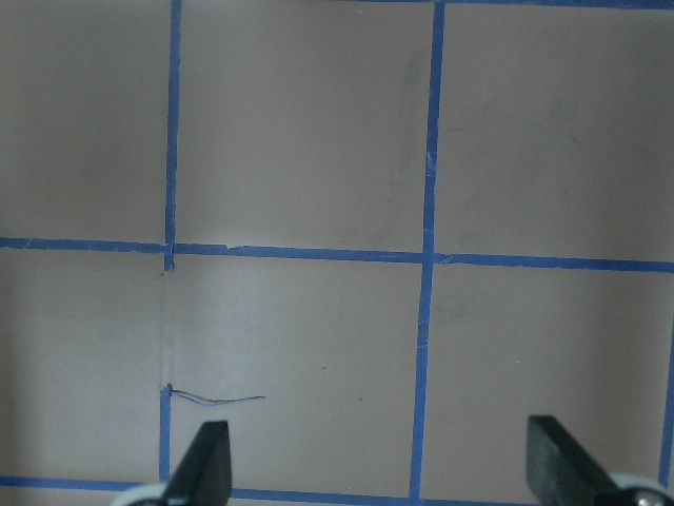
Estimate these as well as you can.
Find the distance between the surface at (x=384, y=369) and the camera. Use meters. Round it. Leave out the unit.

0.47

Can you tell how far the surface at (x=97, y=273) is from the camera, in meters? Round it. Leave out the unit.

0.47

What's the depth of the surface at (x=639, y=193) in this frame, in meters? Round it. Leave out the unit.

0.45

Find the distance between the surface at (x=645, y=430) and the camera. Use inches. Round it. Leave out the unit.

18

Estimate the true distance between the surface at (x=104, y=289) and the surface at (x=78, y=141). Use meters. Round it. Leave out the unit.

0.14

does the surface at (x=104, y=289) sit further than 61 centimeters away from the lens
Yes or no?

no

